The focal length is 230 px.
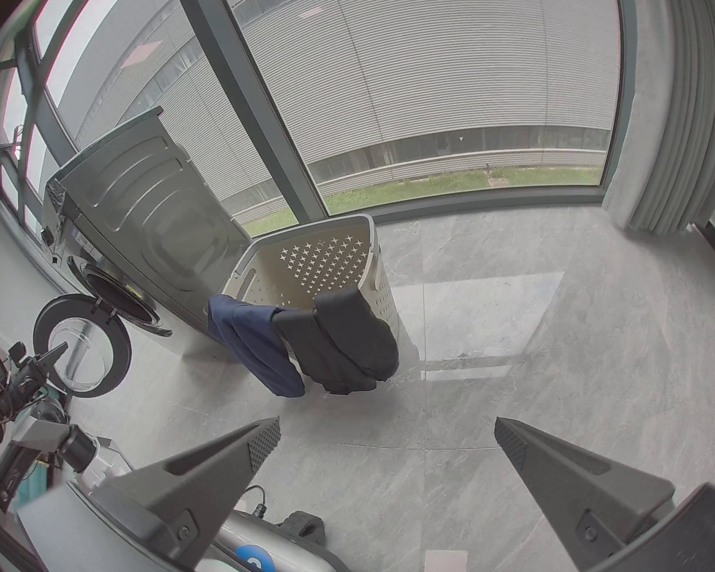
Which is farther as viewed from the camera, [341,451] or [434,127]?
[434,127]

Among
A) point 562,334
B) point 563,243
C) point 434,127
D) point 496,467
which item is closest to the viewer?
point 496,467

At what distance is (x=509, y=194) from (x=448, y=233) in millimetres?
372

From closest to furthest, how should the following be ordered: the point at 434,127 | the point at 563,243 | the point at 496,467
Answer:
the point at 496,467 → the point at 563,243 → the point at 434,127

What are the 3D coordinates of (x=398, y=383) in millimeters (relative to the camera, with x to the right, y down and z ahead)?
(111, 272, 601)

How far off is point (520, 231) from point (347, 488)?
1.073m

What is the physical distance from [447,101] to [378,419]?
3.641 ft

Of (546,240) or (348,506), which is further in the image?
(546,240)

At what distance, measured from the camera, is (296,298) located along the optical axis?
77.5 centimetres

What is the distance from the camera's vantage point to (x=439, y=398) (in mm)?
534

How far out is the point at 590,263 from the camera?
0.589 metres

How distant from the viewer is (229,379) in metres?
0.823

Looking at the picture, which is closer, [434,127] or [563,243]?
[563,243]

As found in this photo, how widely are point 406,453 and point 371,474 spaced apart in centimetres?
10.4

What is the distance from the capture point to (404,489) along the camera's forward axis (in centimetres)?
41.9

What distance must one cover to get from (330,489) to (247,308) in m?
0.503

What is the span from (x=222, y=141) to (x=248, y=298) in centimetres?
83.4

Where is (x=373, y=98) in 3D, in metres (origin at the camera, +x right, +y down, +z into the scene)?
(0.045, -0.722, 0.749)

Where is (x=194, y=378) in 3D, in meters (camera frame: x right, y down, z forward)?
(-0.755, 0.407, 0.896)

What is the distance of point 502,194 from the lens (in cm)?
90.8

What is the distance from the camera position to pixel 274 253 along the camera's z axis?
0.664 m

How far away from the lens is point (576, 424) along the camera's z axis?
34.8 cm

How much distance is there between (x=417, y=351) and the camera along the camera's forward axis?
2.112ft
